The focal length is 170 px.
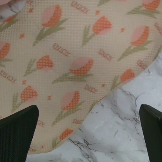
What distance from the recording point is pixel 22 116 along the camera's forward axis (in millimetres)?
119

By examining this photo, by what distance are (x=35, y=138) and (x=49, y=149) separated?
2.7 centimetres

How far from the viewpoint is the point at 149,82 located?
265mm

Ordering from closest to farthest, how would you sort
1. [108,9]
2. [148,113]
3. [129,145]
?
[148,113]
[108,9]
[129,145]

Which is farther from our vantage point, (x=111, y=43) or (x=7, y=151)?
(x=111, y=43)

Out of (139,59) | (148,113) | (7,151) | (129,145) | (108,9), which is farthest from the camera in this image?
(129,145)

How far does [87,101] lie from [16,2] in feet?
0.568

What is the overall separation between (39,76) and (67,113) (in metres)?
0.057

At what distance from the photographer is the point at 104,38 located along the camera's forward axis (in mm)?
202

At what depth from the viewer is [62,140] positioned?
0.236 meters

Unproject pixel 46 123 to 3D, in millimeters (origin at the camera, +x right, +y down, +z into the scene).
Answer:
(-44, 55, 220)

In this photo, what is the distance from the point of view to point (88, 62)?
0.205 m

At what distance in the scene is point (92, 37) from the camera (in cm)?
20.1

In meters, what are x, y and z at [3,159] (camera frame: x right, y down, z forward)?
(-0.042, 0.043, 0.095)

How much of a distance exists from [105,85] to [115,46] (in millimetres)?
53

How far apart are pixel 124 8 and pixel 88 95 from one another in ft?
0.378

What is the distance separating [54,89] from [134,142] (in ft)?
0.563

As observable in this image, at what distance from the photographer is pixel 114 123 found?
275 mm

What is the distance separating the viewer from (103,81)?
0.220 meters

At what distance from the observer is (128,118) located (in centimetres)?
27.3

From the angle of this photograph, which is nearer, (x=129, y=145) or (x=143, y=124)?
(x=143, y=124)

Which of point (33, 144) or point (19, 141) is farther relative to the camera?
point (33, 144)

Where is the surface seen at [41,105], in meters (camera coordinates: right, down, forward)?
(-0.048, 0.030, 0.214)
